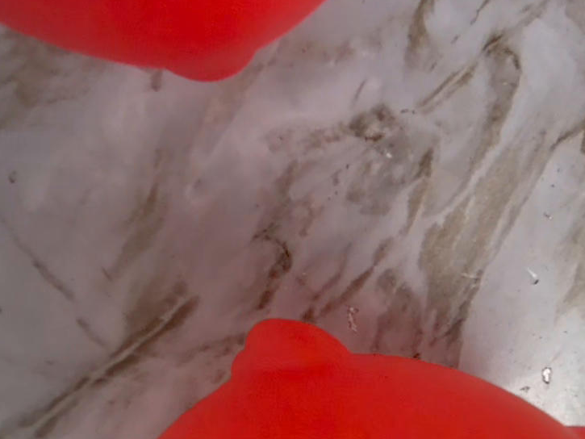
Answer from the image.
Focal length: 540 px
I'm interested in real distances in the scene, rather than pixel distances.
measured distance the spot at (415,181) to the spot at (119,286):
0.08 m
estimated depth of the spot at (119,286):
0.14 m
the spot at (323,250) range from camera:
0.14 m
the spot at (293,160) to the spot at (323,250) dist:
0.02 m
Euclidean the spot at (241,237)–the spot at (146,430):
0.05 m
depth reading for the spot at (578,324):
0.14 m
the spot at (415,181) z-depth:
0.14 m
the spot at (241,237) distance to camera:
0.14 m
